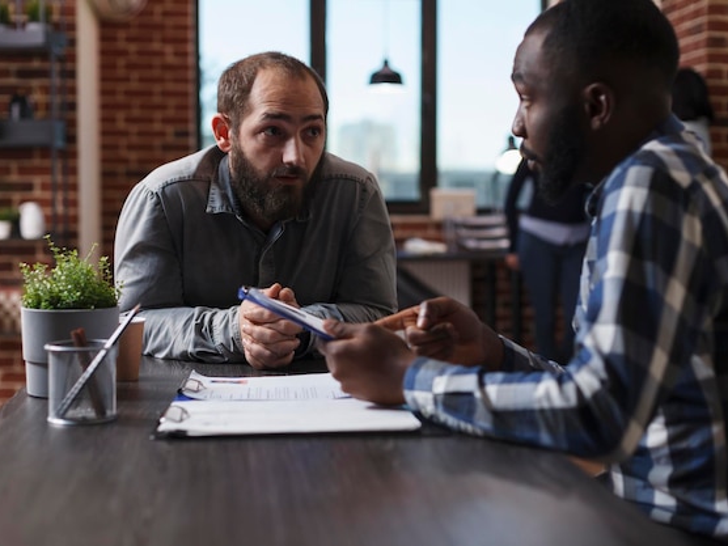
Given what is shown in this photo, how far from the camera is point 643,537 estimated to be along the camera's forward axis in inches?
31.8

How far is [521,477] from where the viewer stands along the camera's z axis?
97 centimetres

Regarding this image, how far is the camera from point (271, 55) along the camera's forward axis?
6.97 feet

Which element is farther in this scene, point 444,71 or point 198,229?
point 444,71

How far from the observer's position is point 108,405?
1.21 metres

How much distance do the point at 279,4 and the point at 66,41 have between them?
68.5 inches

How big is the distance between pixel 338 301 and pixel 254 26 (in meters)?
4.17

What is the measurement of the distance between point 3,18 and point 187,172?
282cm

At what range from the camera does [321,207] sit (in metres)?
2.16

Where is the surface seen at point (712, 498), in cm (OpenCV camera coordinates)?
(38, 25, 106)

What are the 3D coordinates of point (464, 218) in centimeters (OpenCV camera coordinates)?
(58, -32, 561)

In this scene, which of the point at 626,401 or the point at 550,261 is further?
the point at 550,261

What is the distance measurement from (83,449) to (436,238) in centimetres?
473

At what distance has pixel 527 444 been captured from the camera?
3.53 feet

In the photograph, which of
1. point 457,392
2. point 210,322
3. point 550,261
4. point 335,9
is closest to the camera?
point 457,392

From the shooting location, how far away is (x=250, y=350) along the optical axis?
163cm

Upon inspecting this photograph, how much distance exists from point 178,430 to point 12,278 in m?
3.76

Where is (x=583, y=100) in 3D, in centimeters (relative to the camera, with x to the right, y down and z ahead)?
(26, -20, 115)

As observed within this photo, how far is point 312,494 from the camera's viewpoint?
2.96 feet

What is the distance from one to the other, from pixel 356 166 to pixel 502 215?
11.7ft

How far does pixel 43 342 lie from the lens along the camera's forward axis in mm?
1368

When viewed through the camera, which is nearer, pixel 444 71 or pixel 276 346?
pixel 276 346

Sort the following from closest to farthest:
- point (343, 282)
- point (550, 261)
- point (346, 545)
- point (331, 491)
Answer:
point (346, 545) < point (331, 491) < point (343, 282) < point (550, 261)
